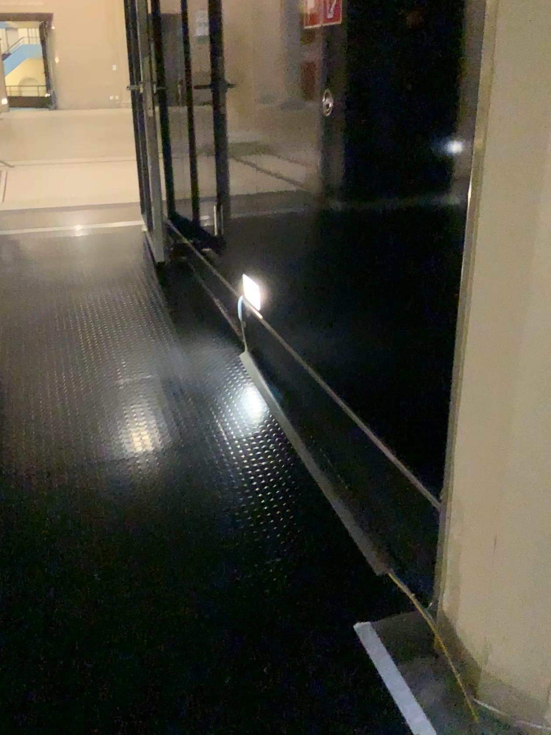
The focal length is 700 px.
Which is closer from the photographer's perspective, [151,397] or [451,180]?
[451,180]

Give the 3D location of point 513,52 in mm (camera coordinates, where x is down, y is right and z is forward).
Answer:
(-606, 457, 1327)

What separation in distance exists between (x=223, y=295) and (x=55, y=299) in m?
1.09

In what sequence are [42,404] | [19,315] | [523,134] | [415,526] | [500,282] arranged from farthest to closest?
[19,315] > [42,404] > [415,526] > [500,282] > [523,134]

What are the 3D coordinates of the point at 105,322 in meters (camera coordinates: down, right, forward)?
(-0.25, -0.93, 3.78)

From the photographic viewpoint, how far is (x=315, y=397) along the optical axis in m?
2.69

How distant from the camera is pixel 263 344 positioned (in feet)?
10.8

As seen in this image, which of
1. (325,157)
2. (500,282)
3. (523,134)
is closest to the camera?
(523,134)

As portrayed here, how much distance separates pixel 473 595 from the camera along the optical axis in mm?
1800

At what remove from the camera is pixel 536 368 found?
1.46 metres

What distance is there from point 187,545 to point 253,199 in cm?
264

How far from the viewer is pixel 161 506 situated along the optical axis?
2.36 metres

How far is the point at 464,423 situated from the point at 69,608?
1.19 meters

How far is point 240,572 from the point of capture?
209 cm

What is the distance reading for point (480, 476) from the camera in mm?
1703

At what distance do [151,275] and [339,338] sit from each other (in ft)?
8.05

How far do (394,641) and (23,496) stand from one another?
131 cm

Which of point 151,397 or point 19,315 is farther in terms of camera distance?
point 19,315

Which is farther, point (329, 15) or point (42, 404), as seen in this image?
point (42, 404)

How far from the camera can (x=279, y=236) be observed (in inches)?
107

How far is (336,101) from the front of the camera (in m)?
2.16

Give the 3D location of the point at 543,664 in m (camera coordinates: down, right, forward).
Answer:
(0.71, 0.64, 1.71)

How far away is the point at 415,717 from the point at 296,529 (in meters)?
0.71
